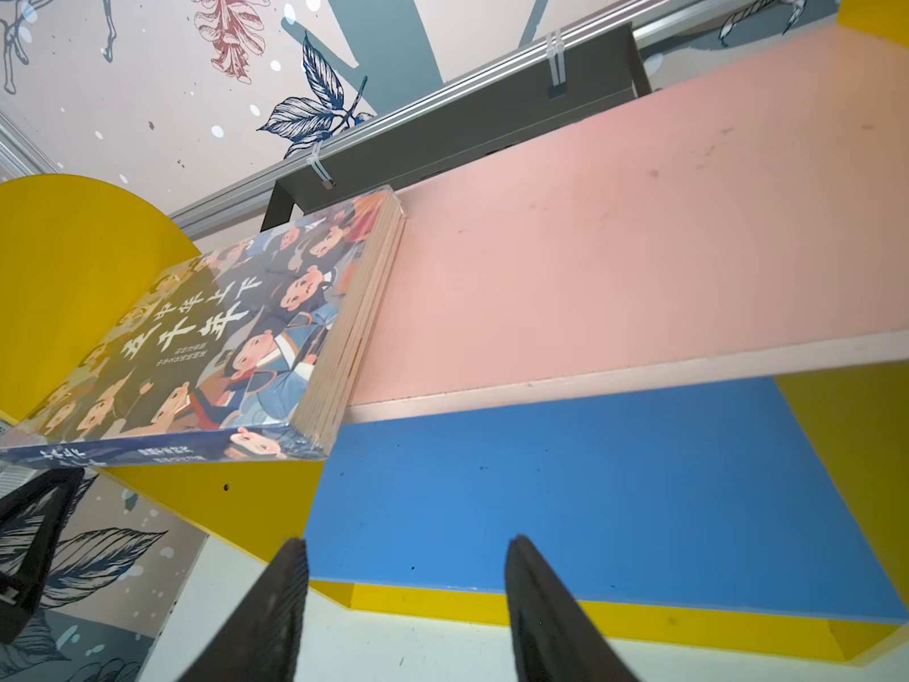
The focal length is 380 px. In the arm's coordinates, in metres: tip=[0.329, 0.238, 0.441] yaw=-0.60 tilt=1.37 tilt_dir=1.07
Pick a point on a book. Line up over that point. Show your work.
Book: pixel (217, 375)
Going straight down, the gripper lands at: (440, 588)
Gap right in the picture ~ -0.089 m
Gap up in the picture ~ 0.086 m
Picture right, in the arm's axes = (cos(yaw), sin(yaw)) = (cos(-0.60), sin(-0.60)) = (0.825, -0.565)
Picture up, in the arm's axes = (-sin(yaw), cos(yaw)) = (0.565, 0.825)
Move = gap right * picture right + gap up * picture up = -0.089 * (0.825, -0.565) + 0.086 * (0.565, 0.825) = (-0.025, 0.121) m
Goal = tip + move = (0.329, 0.238) + (-0.025, 0.121) = (0.304, 0.359) m
Distance to move = sqrt((-0.025)**2 + 0.121**2) = 0.124 m
Lined up already (within 0.02 m)? 0.124 >= 0.02, so no
